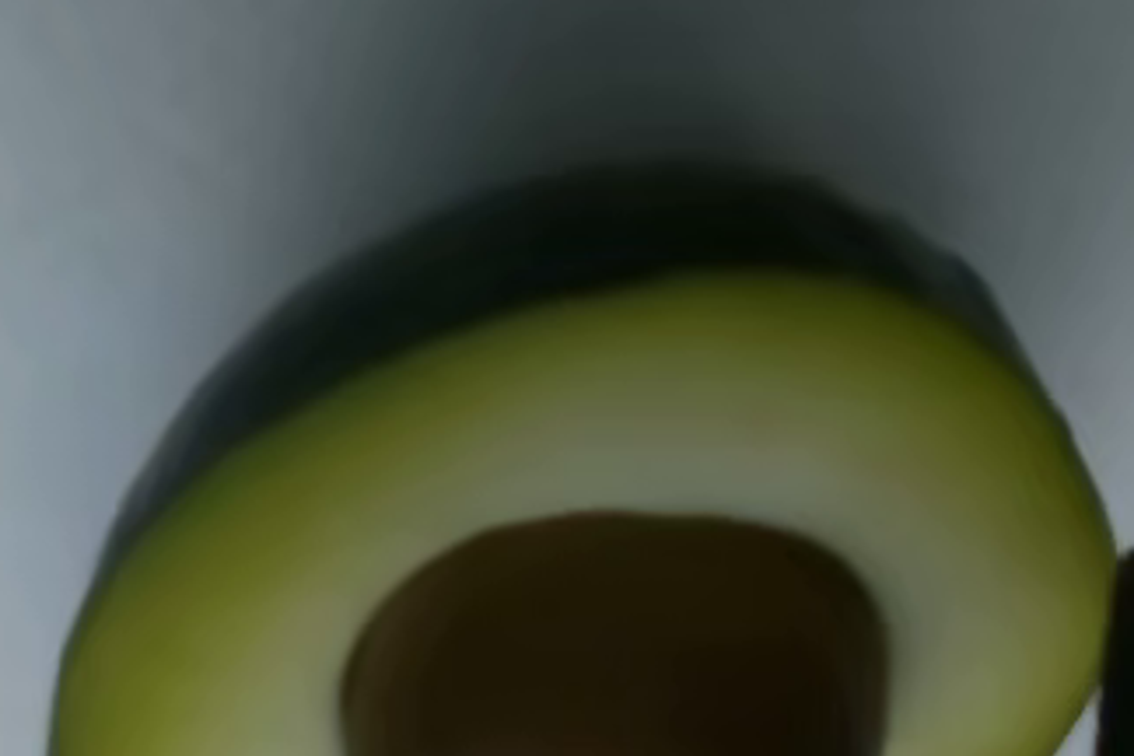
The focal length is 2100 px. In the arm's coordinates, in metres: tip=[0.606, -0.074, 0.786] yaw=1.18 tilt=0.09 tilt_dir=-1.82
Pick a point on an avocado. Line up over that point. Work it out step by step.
Avocado: pixel (614, 575)
Spot straight below the gripper: (424, 573)
Gap right in the picture ≈ 0.012 m
Gap up in the picture ≈ 0.000 m
Picture right, in the arm's axes = (cos(yaw), sin(yaw)) = (cos(1.18), sin(1.18)) = (0.381, 0.925)
Picture up, in the arm's axes = (-sin(yaw), cos(yaw)) = (-0.925, 0.381)
Move = gap right × picture right + gap up × picture up = 0.012 × (0.381, 0.925) + 0.000 × (-0.925, 0.381) = (0.005, 0.011) m
Target = tip + move = (0.606, -0.074) + (0.005, 0.011) = (0.611, -0.063) m
Distance to move = √(0.005² + 0.011²) = 0.012 m
Lined up before the move (within 0.02 m)? 0.012 < 0.02, so yes
